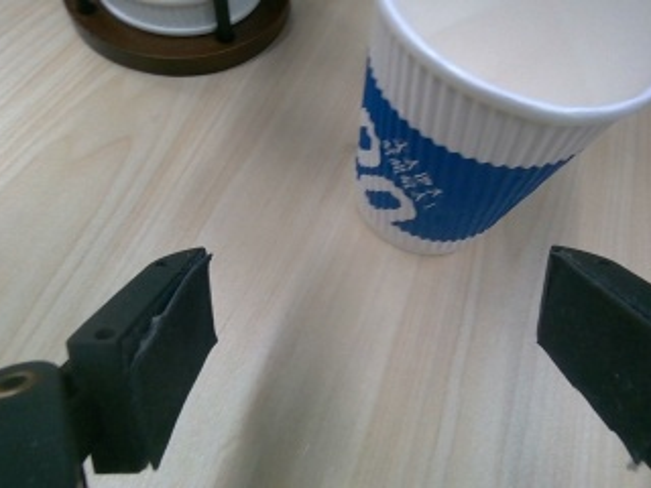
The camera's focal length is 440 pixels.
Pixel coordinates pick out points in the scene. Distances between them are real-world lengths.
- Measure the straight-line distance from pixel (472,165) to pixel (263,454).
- Roughly 10.4 centimetres in a straight line.
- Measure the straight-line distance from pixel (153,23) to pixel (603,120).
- Roughly 17.9 centimetres in a straight line.
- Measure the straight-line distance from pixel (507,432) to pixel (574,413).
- Roughly 2.7 centimetres in a straight line.
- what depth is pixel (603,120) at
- The depth is 9.0 centimetres.
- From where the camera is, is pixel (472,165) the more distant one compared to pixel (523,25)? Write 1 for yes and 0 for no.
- 0
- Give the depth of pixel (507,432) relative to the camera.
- Pixel (507,432) sits about 14.5 centimetres away.
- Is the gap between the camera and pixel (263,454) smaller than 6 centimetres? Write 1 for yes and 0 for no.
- 0
